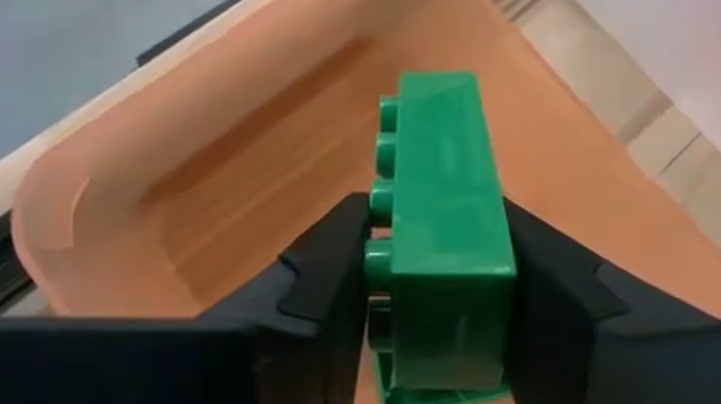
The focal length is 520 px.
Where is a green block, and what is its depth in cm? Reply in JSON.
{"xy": [449, 266], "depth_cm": 7.7}
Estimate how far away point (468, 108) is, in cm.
11.2
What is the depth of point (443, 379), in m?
0.086
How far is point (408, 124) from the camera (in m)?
0.108
